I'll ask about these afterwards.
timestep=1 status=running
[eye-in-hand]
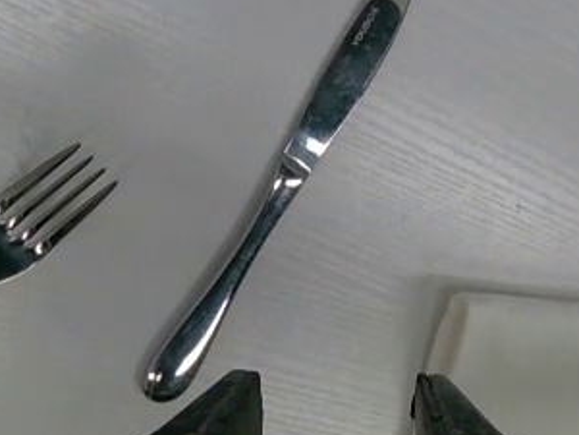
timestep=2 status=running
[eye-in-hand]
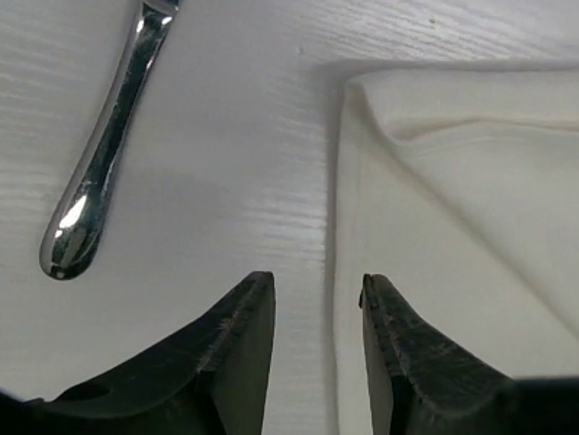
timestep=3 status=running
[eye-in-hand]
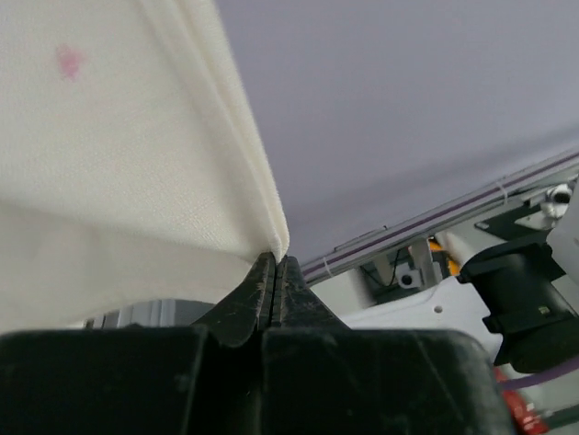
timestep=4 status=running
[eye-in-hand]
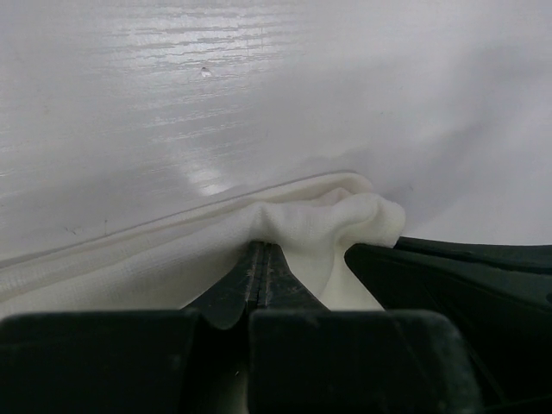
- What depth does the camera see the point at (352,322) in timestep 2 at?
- approx. 24.0 cm
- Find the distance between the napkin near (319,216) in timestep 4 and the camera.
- approx. 14.8 cm
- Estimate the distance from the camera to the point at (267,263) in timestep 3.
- approx. 12.9 cm
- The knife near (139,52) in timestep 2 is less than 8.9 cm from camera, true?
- no
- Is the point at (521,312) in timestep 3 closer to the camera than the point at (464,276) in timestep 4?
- no
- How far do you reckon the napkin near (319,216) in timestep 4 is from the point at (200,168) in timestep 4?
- approx. 5.5 cm
